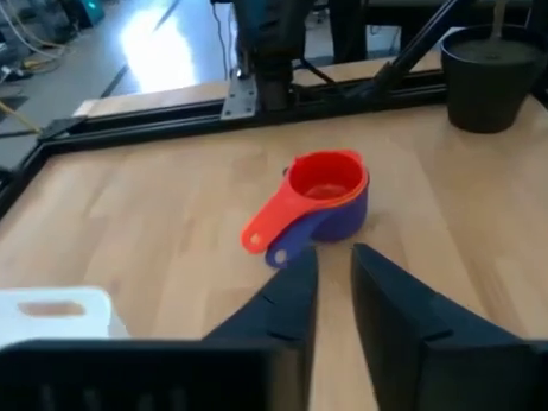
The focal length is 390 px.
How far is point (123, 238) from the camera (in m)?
0.435
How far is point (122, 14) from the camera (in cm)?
476.2
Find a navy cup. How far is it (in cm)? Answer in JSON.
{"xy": [335, 216], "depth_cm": 35.0}
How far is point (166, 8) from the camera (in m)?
4.642
